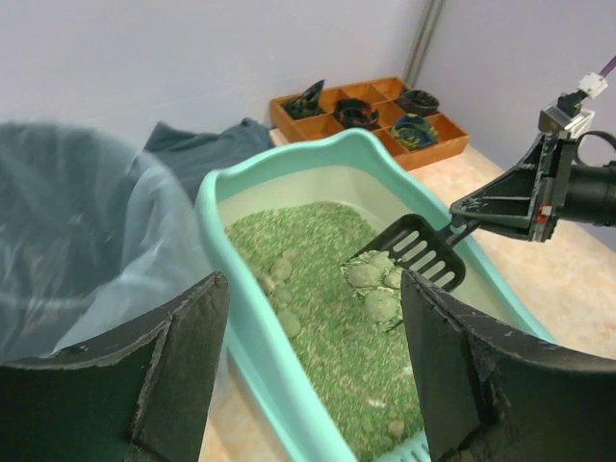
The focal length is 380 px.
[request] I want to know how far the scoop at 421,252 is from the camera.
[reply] Approx. 42.5 centimeters
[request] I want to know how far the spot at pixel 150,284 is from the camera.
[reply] Approx. 22.4 centimeters
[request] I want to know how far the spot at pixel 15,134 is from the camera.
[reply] Approx. 30.3 centimeters
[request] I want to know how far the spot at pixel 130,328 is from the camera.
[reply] Approx. 9.0 centimeters
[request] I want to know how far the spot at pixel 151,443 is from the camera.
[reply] Approx. 8.2 centimeters
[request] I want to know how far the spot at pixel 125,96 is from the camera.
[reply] Approx. 61.7 centimeters
